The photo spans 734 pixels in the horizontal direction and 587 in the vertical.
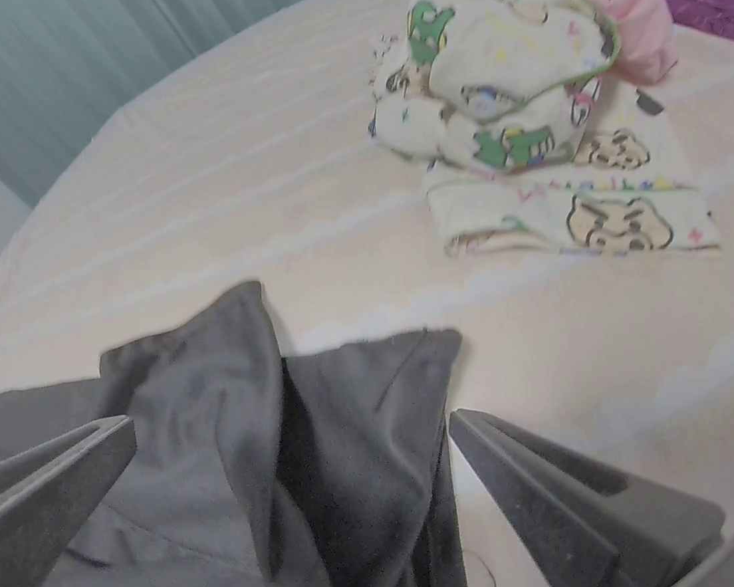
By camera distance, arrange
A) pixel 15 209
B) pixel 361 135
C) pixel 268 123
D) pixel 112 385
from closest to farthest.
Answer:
pixel 112 385
pixel 361 135
pixel 268 123
pixel 15 209

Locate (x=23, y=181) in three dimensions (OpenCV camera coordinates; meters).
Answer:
(-2.221, -0.689, 1.458)

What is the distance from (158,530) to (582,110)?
0.30m

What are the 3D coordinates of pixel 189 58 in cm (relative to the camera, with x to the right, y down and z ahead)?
(-74.4, -103.6, 116.3)

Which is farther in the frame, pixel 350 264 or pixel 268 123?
pixel 268 123

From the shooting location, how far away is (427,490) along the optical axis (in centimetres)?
11.6

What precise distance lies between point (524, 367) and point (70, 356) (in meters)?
0.34

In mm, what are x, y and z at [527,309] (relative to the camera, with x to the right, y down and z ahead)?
(72, 8, 153)

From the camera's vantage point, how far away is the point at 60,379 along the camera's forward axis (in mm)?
220

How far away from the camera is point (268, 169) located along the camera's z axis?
0.935 ft

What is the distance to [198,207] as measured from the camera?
0.955 feet

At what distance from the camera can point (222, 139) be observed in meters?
0.36

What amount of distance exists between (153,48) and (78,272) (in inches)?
56.27

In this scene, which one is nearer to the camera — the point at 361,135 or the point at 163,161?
the point at 361,135

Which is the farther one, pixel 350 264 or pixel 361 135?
pixel 361 135

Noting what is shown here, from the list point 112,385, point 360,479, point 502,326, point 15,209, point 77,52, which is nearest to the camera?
point 360,479

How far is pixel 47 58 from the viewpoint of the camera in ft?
3.11

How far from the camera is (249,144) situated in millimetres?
330

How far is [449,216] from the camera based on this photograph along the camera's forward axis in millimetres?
176

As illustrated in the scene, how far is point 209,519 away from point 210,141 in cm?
40.4

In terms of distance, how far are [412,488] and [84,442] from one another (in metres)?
0.10

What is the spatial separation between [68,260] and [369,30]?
537mm

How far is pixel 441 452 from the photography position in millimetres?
130
